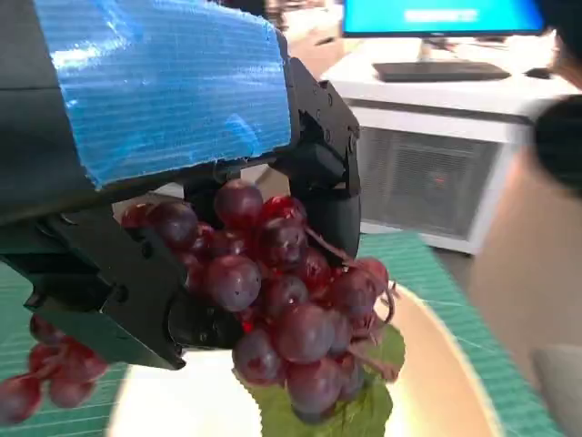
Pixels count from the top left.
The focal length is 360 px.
Locate a blue screen with one point.
(x=442, y=15)

